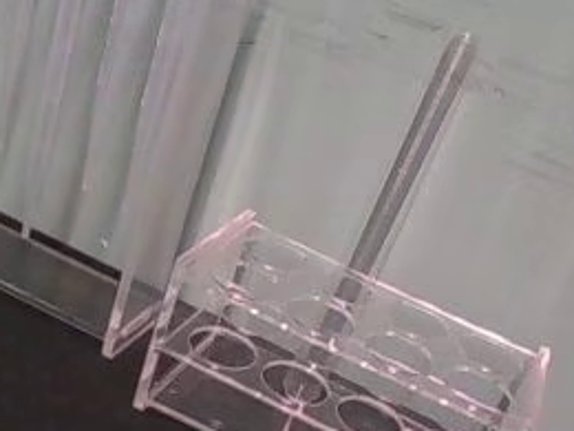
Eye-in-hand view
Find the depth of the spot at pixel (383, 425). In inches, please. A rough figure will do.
15 inches.
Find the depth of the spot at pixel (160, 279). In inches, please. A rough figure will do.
18 inches.
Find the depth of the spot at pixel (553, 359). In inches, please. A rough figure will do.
16 inches.
